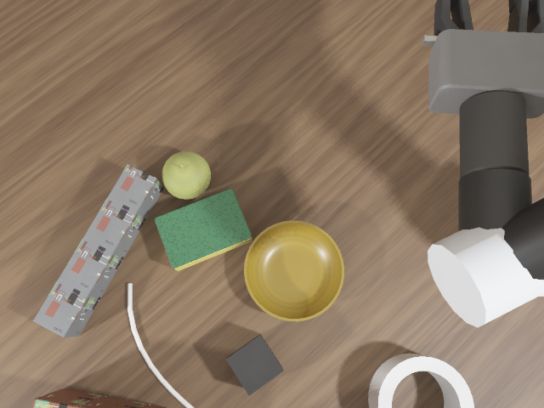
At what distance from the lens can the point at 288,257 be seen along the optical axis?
1.938 feet

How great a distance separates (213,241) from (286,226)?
9.1 cm

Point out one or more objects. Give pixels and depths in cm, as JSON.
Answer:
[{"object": "block", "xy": [254, 365], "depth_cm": 51.9}, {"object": "box", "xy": [99, 253], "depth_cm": 54.4}]

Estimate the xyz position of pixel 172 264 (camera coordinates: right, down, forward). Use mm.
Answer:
(-119, 72, 555)

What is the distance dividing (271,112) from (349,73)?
0.414ft

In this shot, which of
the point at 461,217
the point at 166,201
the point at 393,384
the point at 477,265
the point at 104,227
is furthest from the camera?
the point at 166,201

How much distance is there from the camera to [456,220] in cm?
61.2

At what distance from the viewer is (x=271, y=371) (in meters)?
0.52

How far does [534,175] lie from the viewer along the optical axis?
62.9 cm

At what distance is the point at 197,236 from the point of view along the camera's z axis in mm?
563

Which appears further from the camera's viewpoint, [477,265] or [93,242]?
[93,242]

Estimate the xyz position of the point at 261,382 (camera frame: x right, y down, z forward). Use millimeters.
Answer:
(-12, 197, 515)

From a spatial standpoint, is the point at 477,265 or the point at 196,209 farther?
the point at 196,209

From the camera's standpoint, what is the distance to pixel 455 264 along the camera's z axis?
1.135 feet

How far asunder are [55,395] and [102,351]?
2.73 inches

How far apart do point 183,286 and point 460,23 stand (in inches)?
16.54

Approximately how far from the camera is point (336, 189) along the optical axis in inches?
24.33

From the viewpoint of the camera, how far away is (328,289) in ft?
1.88
